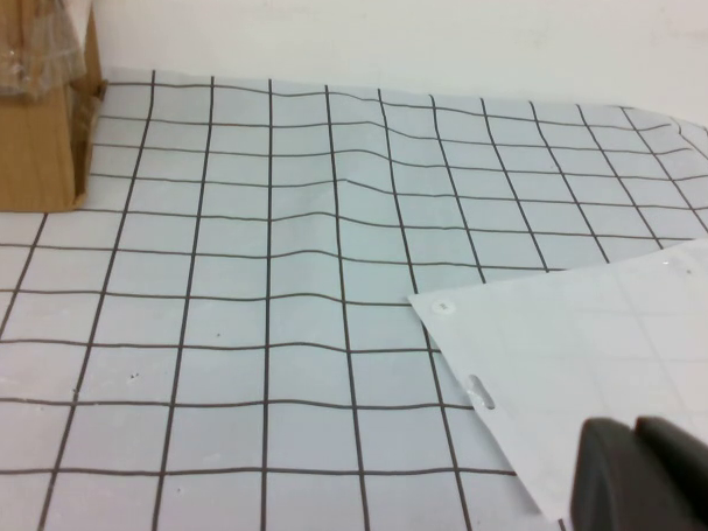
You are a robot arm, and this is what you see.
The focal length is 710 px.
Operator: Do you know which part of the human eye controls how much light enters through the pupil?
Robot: The iris controls how much light enters through the pupil.
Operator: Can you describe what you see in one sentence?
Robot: A pale surface marked with a grid of dark lines has a plain white sheet on the right, a brown box-like object at the top left, and part of a dark gripper at the bottom right.
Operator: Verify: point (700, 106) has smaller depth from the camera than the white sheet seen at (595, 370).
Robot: No.
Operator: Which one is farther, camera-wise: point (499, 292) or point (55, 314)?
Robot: Point (499, 292).
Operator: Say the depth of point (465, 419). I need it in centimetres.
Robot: Approx. 39.6 centimeters.
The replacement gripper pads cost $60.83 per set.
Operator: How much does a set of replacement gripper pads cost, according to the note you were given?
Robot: A set of replacement gripper pads costs $60.83.
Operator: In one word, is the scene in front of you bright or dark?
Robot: Bright
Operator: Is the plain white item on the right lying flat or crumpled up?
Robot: It is lying flat.
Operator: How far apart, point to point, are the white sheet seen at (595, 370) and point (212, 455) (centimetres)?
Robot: Approx. 23.8 centimeters.
